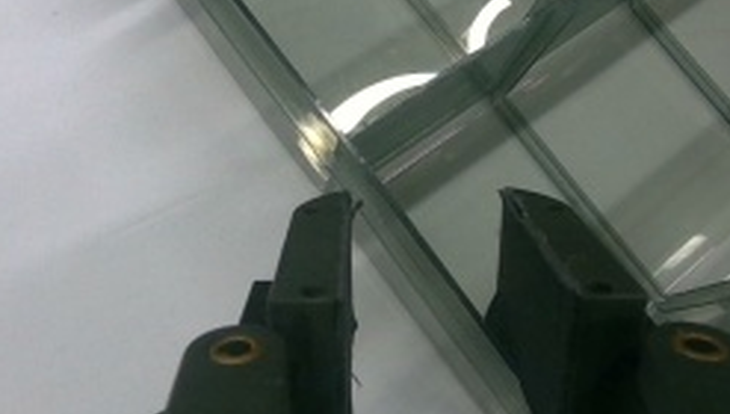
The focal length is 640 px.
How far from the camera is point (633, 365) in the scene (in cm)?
7.2

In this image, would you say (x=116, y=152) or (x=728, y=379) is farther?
(x=116, y=152)

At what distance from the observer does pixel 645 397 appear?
0.065m

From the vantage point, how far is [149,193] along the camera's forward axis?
138 millimetres

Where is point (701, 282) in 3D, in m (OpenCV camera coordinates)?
(0.079, 0.018, 0.148)

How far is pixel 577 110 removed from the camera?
6.10 inches

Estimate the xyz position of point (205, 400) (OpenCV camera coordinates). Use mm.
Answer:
(-15, 19, 62)

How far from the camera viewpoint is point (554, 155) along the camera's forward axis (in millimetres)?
151

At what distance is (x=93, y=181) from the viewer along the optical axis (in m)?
0.137

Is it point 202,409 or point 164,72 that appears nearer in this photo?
point 202,409

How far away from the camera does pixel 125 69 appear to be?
144 mm

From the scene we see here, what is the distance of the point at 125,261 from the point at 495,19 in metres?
0.103

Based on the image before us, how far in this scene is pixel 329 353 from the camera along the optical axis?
0.072 m

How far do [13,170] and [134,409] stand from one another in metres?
0.056

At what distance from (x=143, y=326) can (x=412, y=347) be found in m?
0.056

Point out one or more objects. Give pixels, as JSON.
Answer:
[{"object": "clear compartment box", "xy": [574, 99]}]

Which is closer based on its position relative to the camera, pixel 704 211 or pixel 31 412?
pixel 31 412
